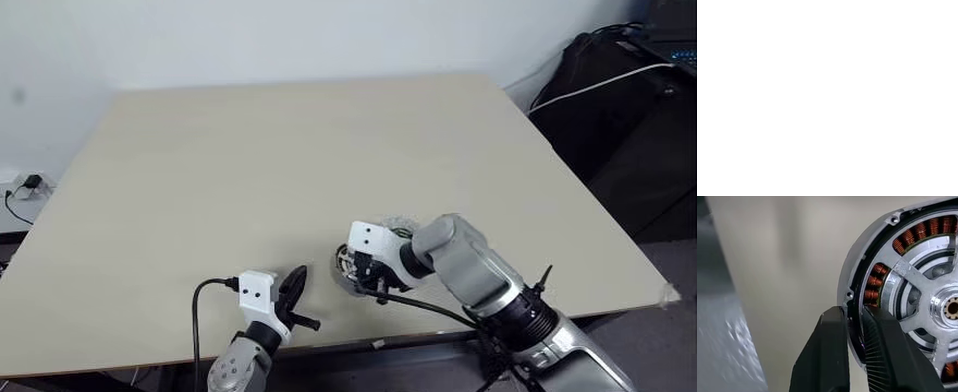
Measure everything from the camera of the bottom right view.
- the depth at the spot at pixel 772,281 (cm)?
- 15.5 cm.
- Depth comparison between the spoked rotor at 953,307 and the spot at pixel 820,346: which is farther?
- The spoked rotor at 953,307.
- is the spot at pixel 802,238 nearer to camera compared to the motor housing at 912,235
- No.
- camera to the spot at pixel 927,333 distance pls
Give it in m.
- 0.096 m.
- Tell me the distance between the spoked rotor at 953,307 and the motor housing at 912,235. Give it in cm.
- 3.1 cm.
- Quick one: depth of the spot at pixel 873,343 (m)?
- 0.077 m.
